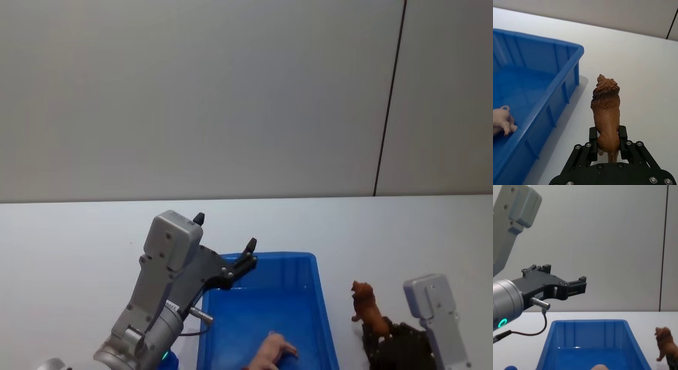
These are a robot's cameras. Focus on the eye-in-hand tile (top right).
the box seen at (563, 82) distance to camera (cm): 21
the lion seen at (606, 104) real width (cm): 3
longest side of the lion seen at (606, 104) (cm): 8
